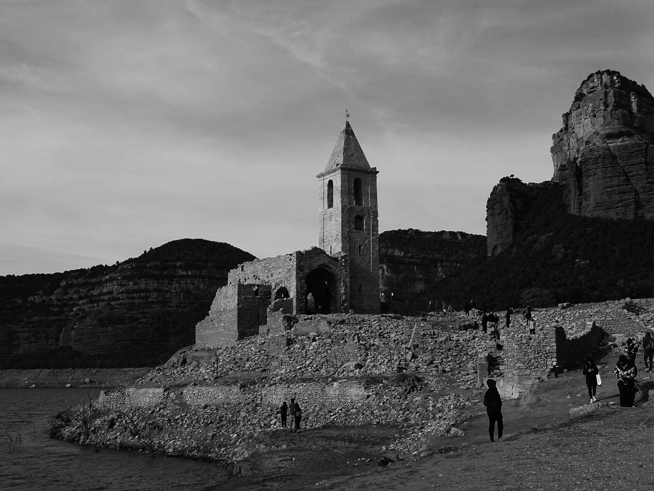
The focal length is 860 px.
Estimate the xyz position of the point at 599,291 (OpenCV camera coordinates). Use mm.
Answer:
(20830, 3482, 65938)

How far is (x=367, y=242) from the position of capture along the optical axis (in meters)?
48.9

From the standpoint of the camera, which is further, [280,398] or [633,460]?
[280,398]

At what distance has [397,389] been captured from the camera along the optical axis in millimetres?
28234

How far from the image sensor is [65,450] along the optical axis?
36.6m

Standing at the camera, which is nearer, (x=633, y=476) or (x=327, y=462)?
(x=633, y=476)

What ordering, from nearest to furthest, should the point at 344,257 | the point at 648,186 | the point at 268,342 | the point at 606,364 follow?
the point at 606,364 < the point at 268,342 < the point at 344,257 < the point at 648,186

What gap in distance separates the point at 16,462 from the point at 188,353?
40.1 feet

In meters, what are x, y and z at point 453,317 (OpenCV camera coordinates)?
(6.10, 3.48, 41.47)

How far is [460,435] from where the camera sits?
1995cm

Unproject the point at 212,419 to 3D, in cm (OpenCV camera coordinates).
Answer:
(-433, 655, 3250)

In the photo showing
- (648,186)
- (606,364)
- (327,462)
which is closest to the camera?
(327,462)

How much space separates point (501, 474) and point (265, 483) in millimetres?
7523

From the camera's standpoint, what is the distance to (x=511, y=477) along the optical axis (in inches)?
551

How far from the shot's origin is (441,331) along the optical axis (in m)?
35.8

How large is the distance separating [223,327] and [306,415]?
17054 millimetres

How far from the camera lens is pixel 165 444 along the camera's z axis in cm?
3259

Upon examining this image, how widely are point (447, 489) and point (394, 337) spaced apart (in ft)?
72.3

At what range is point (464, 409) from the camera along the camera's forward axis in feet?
78.4

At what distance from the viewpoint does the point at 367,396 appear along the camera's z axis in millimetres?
28594

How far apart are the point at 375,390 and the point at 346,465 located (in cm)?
728

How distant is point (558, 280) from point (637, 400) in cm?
5393

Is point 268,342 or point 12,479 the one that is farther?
point 268,342
